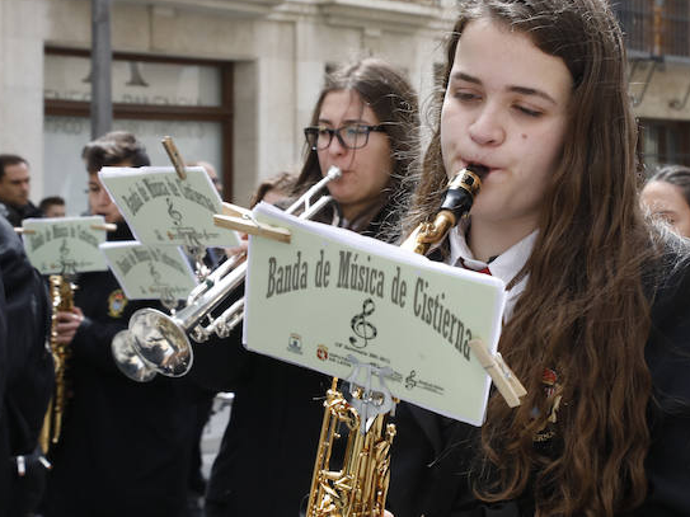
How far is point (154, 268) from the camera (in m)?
4.531
